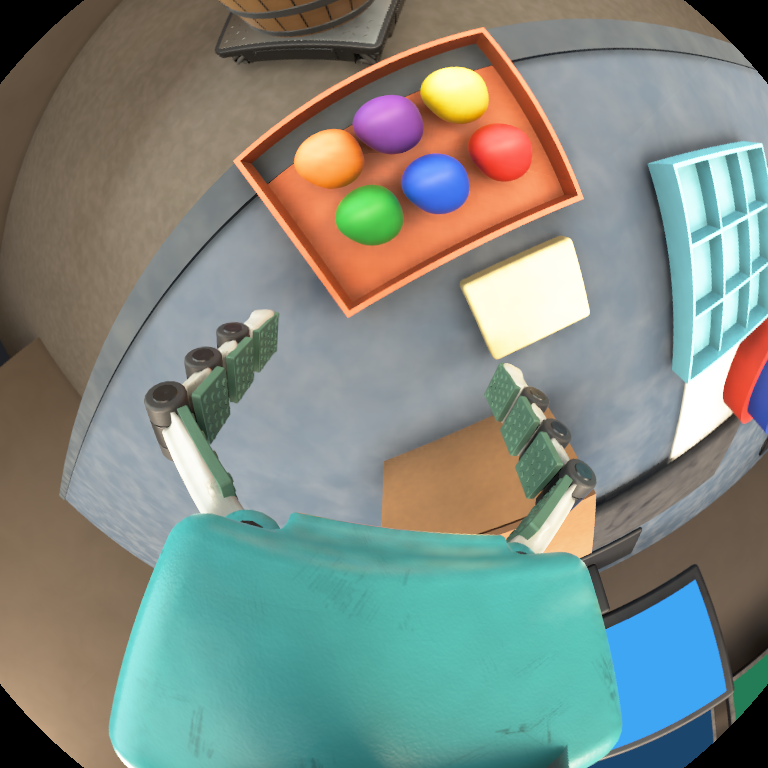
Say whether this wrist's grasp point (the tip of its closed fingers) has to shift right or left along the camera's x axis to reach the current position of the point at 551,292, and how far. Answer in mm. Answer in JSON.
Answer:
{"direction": "right", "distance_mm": 95}

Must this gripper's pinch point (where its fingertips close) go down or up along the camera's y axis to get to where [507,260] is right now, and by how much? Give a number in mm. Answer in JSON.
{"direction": "up", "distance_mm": 55}

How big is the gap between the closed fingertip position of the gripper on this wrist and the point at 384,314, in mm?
37

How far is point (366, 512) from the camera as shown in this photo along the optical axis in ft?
0.971

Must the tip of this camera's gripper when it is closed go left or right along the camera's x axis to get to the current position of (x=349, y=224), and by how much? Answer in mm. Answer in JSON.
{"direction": "left", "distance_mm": 18}

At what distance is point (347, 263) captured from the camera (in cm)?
15.4

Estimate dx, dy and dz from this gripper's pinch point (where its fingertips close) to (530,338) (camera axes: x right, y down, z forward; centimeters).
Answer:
(8.7, -1.3, 1.5)

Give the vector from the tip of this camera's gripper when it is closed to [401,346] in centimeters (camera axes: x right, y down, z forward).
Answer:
(0.9, -0.9, 3.7)

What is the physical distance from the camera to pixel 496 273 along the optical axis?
0.144 metres

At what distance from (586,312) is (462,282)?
0.084 metres

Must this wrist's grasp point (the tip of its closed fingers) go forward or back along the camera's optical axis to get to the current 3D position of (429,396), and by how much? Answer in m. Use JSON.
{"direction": "forward", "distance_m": 0.058}

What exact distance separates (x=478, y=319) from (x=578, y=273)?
0.229 feet

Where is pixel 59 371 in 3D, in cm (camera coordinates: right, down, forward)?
(-217.6, -8.4, 109.3)

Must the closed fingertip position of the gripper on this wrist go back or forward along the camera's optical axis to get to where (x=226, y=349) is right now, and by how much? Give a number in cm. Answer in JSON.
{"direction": "back", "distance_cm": 5.0}

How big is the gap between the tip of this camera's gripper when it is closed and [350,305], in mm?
38

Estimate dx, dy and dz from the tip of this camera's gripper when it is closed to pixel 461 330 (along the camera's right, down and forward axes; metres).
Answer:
(0.046, -0.019, 0.029)

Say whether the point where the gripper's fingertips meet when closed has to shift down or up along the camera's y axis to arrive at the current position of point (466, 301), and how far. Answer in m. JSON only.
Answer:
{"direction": "up", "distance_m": 0.035}

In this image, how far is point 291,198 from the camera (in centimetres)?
13.3

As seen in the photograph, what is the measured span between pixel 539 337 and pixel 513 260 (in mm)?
51

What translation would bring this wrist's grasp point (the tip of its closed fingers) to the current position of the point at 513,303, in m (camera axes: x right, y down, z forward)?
(0.071, -0.031, 0.003)
